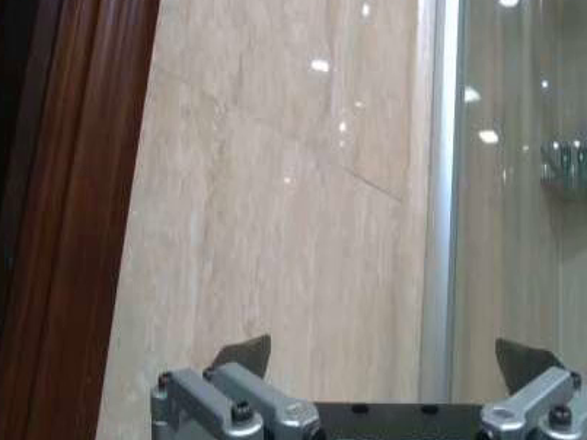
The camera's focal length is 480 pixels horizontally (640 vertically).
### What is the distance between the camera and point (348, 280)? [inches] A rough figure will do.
24 in.

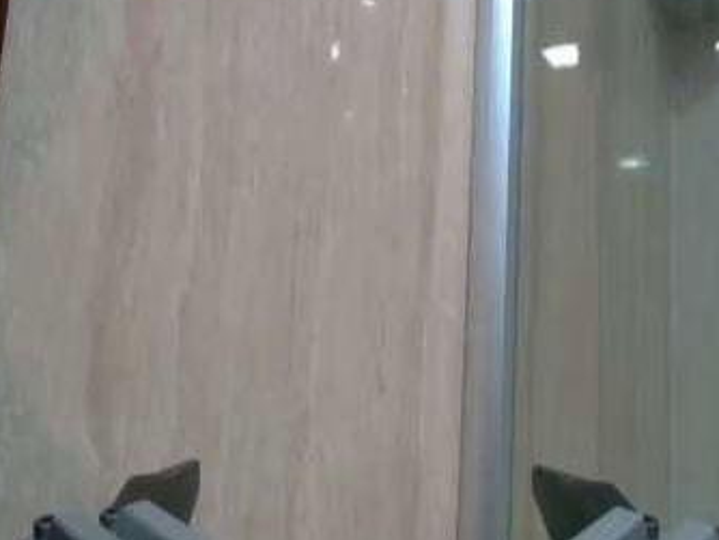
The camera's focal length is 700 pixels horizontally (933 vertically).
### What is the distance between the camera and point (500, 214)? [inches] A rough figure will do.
28 in.

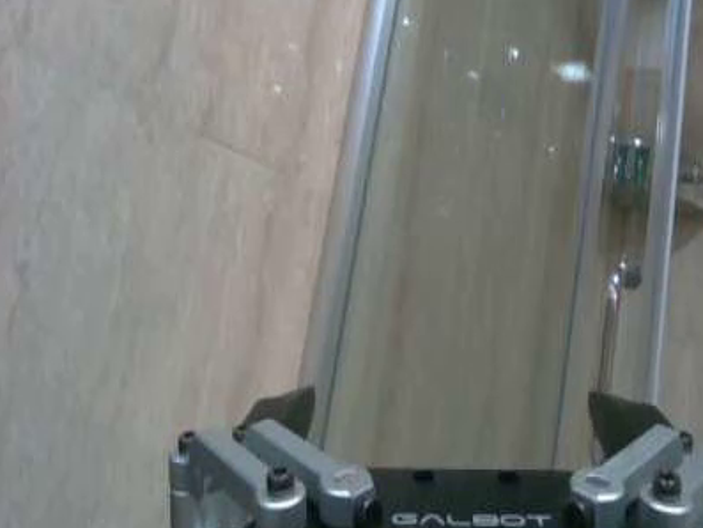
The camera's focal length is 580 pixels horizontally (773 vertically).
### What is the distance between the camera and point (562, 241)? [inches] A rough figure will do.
23 in.

